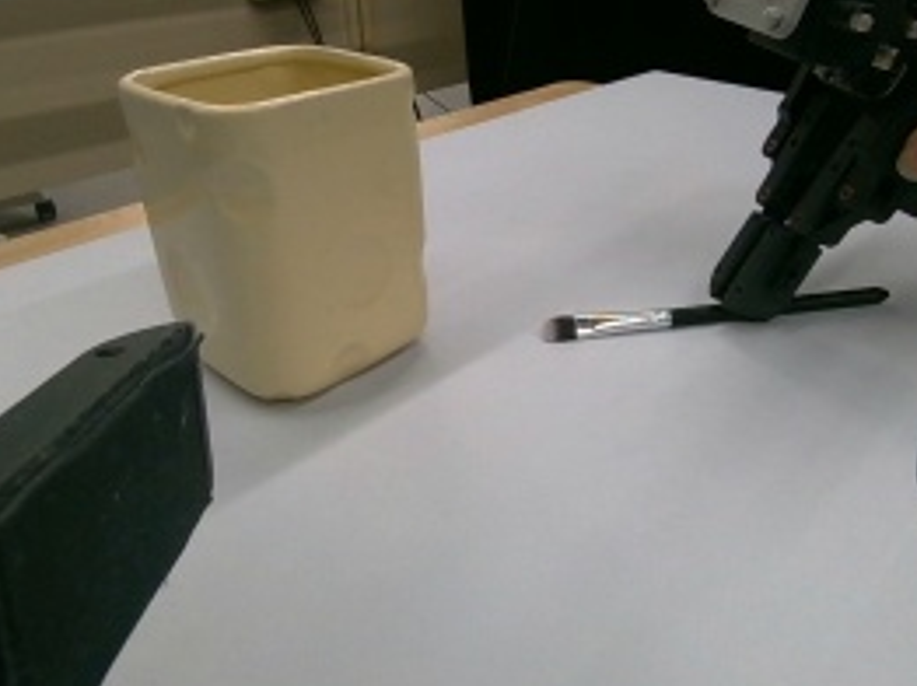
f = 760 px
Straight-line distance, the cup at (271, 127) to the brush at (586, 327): 155 millimetres.
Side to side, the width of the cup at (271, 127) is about 97 millimetres.
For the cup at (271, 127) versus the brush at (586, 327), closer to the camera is the cup.
